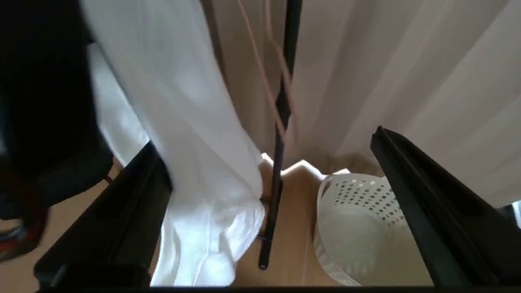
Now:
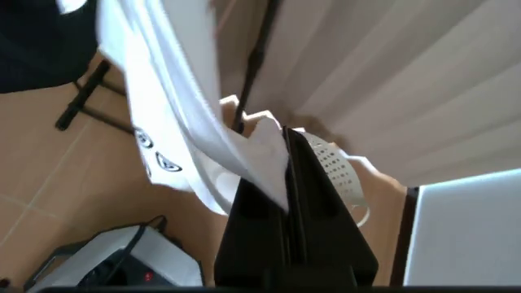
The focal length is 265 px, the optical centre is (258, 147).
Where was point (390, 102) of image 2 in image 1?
[444, 116]
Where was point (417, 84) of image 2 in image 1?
[472, 87]
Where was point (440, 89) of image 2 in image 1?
[504, 85]
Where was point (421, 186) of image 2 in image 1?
[514, 203]
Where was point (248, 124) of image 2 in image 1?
[286, 180]
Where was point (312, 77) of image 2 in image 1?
[344, 112]
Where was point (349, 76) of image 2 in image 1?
[387, 100]
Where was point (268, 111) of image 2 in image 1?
[304, 161]
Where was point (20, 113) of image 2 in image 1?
[64, 219]
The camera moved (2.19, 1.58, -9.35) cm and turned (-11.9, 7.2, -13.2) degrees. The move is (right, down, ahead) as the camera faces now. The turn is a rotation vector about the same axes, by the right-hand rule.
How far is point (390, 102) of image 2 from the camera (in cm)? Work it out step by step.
In image 1: (444, 116)
Lens distortion: small
With the camera's turn undone = (444, 116) rotated by (11.9, -7.2, 13.2) degrees = (411, 102)
Shift in x = 411 − 390 = 21 px
Pixels from centre = 411 − 258 = 153 px
Depth = (focal length × move right − pixels from centre × move ahead) ÷ shift = (265 × 2.19 − 153 × (-9.35)) ÷ 21 = (580.35 − (-1430.55)) ÷ 21 = 2010.9 ÷ 21 = 95.8 cm
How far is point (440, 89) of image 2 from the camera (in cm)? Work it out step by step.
In image 1: (504, 85)
Lens distortion: small
With the camera's turn undone = (504, 85) rotated by (11.9, -7.2, 13.2) degrees = (471, 86)
Shift in x = 471 − 440 = 31 px
Pixels from centre = 471 − 258 = 213 px
Depth = (focal length × move right − pixels from centre × move ahead) ÷ shift = (265 × 2.19 − 213 × (-9.35)) ÷ 31 = (580.35 − (-1991.55)) ÷ 31 = 2571.9 ÷ 31 = 83.0 cm
